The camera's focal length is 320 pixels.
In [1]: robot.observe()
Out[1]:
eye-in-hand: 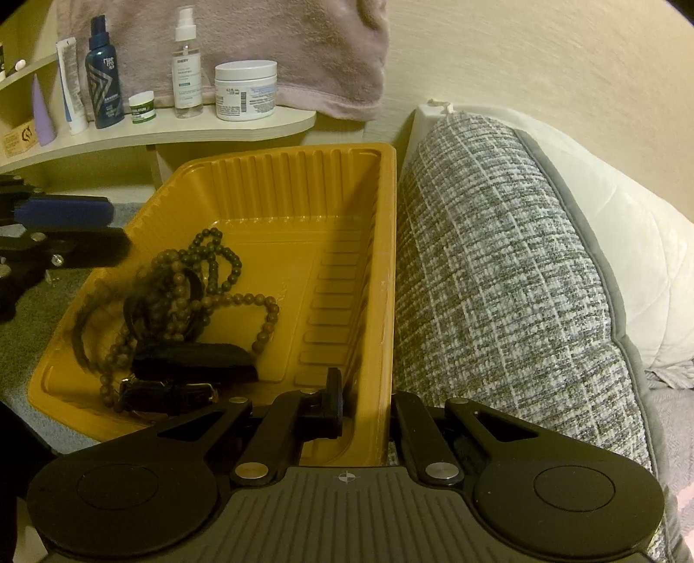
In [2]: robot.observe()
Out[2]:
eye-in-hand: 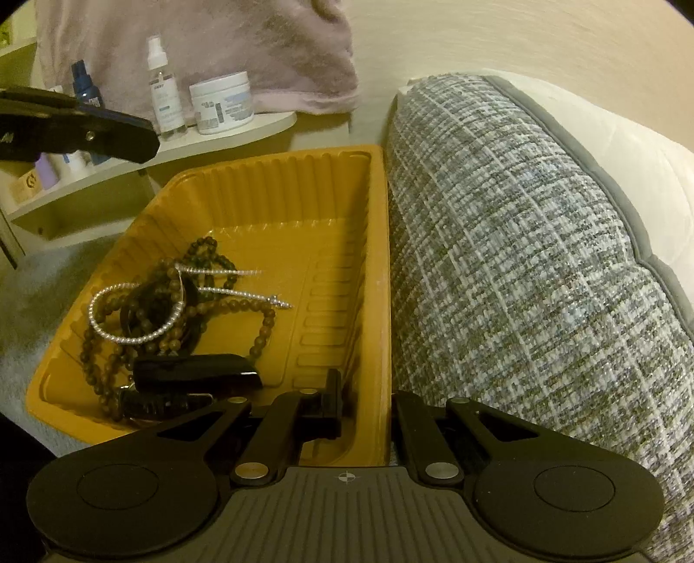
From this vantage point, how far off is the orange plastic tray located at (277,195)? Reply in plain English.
Estimated at 11.1 inches.

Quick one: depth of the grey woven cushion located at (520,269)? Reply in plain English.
Somewhere near 4.5 inches.

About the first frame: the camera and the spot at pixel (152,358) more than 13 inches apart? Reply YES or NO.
NO

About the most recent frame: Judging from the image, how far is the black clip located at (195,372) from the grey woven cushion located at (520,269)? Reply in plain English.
That's roughly 6.5 inches.

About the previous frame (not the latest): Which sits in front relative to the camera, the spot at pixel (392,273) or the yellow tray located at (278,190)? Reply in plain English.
That would be the spot at pixel (392,273).

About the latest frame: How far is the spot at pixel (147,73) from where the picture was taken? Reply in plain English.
I'd say 10.2 inches.

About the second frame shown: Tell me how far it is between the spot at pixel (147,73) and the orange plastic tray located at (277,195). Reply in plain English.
Just about 9.6 inches.

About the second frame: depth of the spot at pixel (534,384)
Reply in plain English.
It's 3.9 inches away.

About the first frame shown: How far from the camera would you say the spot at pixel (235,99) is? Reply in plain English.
Close to 9.8 inches.

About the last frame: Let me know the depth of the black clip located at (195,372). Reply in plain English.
6.2 inches, roughly.

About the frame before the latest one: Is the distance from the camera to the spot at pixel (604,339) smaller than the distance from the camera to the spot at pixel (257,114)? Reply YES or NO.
YES

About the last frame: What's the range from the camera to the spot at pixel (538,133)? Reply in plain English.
Around 5.2 inches.

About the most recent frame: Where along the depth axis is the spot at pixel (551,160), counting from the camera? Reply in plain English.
I'd say 4.8 inches.

